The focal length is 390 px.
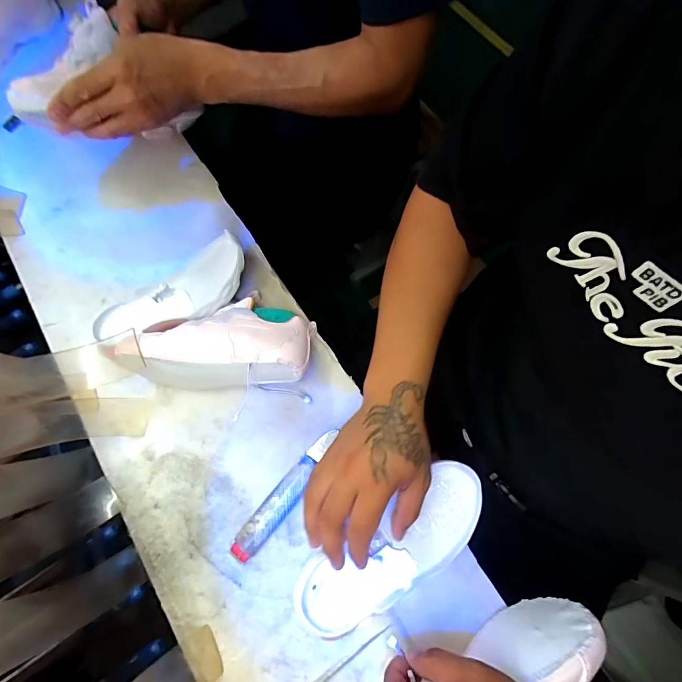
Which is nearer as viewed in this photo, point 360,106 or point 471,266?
point 471,266

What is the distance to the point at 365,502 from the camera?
32.8cm

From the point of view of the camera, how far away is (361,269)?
1249 millimetres

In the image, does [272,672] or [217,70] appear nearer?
[272,672]

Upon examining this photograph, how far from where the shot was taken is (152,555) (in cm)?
41.6

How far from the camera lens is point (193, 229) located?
529 millimetres

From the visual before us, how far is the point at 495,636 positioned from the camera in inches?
14.03

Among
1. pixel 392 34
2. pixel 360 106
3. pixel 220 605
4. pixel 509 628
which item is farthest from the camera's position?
pixel 360 106

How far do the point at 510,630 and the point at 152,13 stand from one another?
0.796m

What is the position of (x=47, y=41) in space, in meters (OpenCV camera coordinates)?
(-0.495, -0.506, 0.651)

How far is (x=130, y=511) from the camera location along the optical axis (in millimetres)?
431

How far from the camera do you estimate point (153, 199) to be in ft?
1.776

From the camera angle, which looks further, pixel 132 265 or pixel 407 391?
pixel 132 265

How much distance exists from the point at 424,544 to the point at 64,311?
523 millimetres

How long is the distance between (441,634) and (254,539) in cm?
20.5

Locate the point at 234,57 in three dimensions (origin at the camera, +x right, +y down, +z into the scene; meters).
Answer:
(-0.122, -0.326, 0.442)

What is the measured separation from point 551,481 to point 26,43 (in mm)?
1027

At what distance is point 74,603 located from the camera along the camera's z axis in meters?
0.355

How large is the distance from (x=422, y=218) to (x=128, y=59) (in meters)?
0.349

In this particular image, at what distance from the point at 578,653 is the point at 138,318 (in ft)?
1.769

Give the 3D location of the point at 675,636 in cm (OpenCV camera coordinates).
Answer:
(68.4, 60.4, 78.8)

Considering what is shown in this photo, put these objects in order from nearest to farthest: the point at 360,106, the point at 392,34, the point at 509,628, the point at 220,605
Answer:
1. the point at 509,628
2. the point at 220,605
3. the point at 392,34
4. the point at 360,106

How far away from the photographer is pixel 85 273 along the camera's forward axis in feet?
1.704
